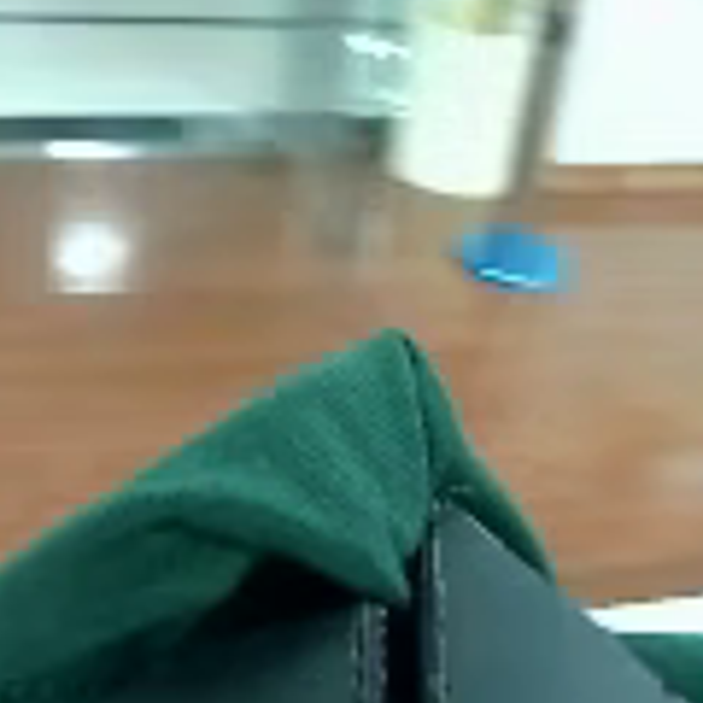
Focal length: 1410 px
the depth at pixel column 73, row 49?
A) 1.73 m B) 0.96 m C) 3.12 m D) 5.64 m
C)
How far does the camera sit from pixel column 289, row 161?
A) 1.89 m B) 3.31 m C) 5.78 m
B)
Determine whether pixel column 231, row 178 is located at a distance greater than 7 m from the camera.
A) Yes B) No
B)
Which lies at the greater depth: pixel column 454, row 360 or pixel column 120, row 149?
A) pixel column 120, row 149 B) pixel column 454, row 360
A)
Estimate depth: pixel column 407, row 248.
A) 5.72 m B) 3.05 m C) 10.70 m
B)
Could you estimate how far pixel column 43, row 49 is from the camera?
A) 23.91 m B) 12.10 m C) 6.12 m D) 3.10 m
D)
